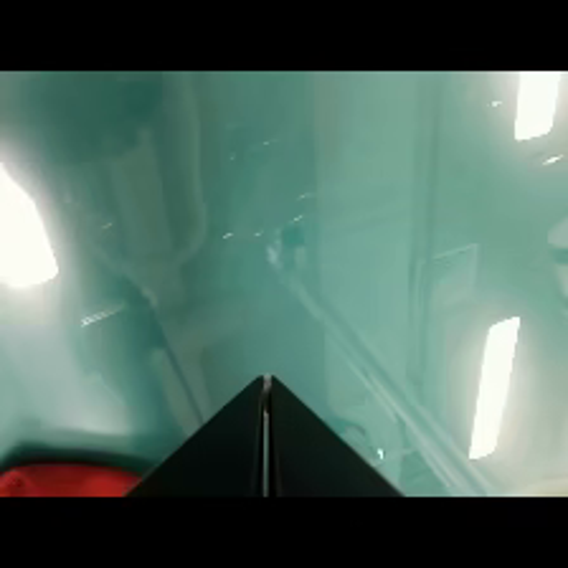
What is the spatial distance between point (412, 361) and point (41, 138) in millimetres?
241

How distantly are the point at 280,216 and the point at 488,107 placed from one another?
114 millimetres

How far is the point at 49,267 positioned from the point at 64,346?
42 mm

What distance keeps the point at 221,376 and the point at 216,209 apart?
0.10 m

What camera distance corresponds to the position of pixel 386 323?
1.128 ft

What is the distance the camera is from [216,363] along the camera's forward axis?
317 millimetres

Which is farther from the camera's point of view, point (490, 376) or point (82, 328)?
point (490, 376)

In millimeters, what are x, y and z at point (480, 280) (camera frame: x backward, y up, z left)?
(-351, 8, -124)

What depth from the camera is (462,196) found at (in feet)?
1.03

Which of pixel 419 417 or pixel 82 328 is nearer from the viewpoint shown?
pixel 82 328

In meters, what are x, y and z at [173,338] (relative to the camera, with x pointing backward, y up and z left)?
(-0.299, -0.022, 0.045)

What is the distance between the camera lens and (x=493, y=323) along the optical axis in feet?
1.23

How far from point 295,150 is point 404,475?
0.842 feet

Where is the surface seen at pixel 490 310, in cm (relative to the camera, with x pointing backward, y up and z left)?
(-36.7, -1.0, -13.6)

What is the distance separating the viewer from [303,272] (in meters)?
0.31

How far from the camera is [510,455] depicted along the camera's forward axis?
45.4cm

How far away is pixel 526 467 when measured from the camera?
1.544 ft

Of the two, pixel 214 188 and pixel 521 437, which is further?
pixel 521 437

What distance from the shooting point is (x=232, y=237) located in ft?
0.92

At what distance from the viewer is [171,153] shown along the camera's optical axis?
252 mm

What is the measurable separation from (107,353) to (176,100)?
0.12 metres
